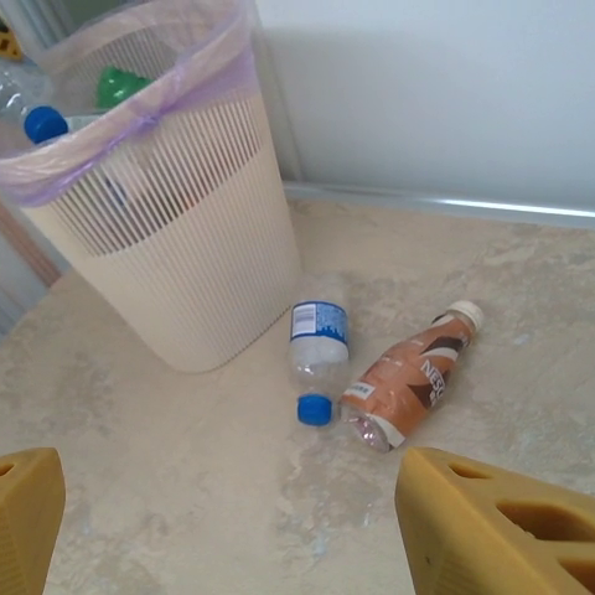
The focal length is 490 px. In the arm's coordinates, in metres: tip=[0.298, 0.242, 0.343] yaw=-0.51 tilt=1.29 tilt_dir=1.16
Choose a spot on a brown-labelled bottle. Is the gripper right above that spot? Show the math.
Brown-labelled bottle: pixel (409, 378)
Spot straight below the gripper: below the picture
Error right in the picture ≈ 0.061 m
Error up in the picture ≈ 0.194 m
Picture right, in the arm's axes = (cos(yaw), sin(yaw)) = (cos(-0.51), sin(-0.51)) = (0.873, -0.488)
Picture up, in the arm's axes = (-sin(yaw), cos(yaw)) = (0.488, 0.873)
Move = error right · picture right + error up · picture up = 0.061 · (0.873, -0.488) + 0.194 · (0.488, 0.873) = (0.148, 0.140) m
Target = tip + move = (0.298, 0.242) + (0.148, 0.140) = (0.446, 0.382) m
Length of the move = √(0.148² + 0.140²) = 0.204 m
Lined up (within 0.02 m)? 0.204 ≥ 0.02, so no
